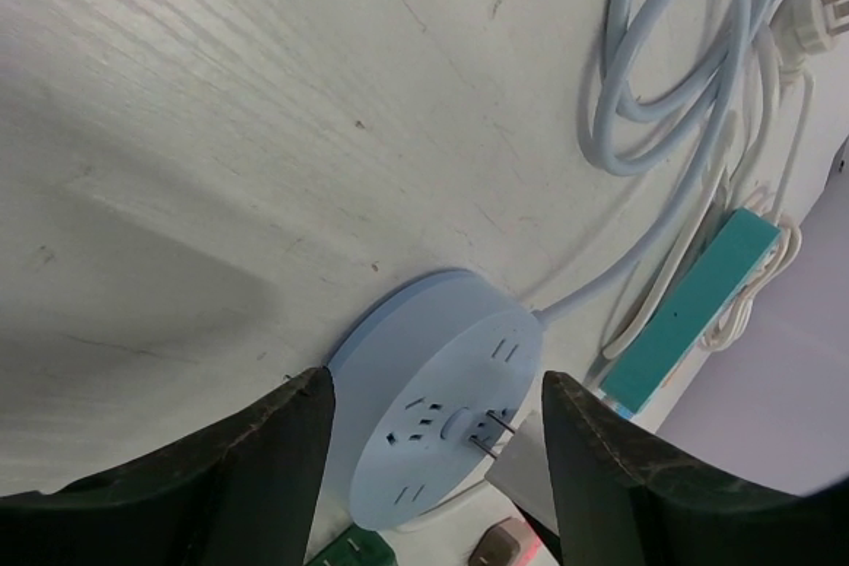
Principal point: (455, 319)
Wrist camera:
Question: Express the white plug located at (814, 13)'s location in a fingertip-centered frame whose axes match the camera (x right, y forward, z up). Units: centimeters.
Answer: (17.2, 11.3, 15.8)

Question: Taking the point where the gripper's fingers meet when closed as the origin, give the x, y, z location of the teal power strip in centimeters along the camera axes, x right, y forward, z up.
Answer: (17.7, 23.4, 4.1)

